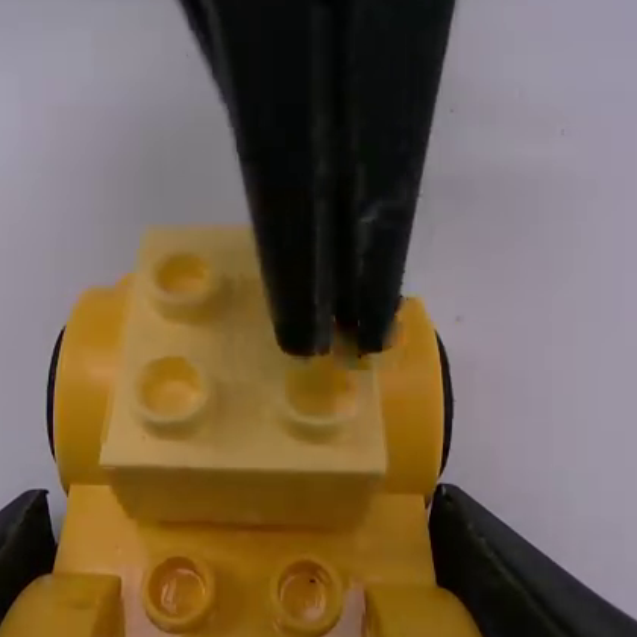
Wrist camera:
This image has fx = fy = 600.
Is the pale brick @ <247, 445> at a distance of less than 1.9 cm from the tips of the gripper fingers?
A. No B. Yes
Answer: A
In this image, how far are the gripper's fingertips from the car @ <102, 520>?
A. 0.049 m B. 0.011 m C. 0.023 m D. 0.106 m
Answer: C
